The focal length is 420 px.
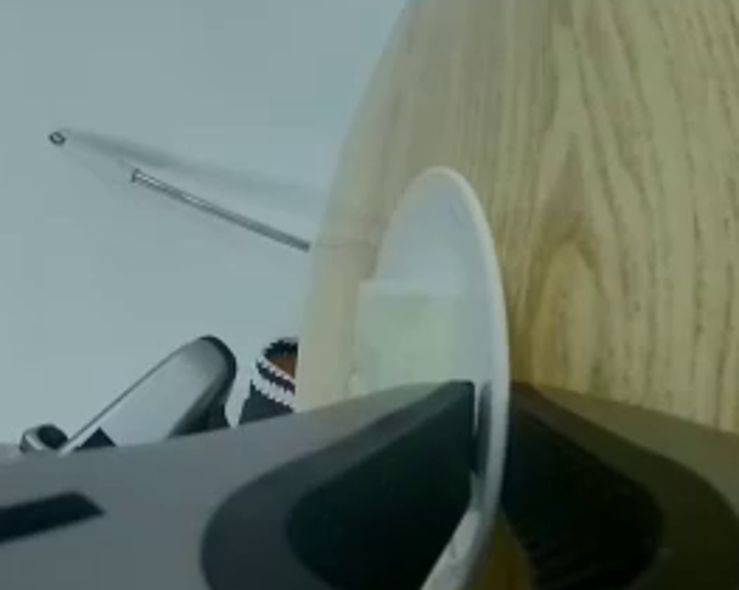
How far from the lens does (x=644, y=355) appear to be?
0.275 feet

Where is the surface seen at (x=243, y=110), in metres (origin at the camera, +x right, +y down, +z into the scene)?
(-0.230, -0.302, 0.700)

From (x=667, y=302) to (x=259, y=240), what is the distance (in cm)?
83.3

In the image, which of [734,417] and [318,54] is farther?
[318,54]

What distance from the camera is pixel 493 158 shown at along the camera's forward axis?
0.509 ft

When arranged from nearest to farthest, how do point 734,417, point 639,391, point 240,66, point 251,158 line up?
point 734,417, point 639,391, point 240,66, point 251,158

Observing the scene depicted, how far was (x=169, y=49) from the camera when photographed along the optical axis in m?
0.621

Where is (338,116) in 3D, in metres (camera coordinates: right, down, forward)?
(-0.066, -0.311, 0.725)

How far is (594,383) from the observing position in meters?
0.098

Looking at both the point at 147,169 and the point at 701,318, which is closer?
the point at 701,318

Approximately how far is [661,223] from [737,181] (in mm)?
21

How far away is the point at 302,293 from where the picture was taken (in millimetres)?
942

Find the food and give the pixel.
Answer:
(389,330)

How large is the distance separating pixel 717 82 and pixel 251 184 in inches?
31.19

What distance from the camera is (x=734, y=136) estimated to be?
63mm

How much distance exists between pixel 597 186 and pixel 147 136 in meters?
0.791

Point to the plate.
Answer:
(448, 287)

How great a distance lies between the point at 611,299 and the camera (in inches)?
3.73

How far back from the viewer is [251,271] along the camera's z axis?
2.925 feet
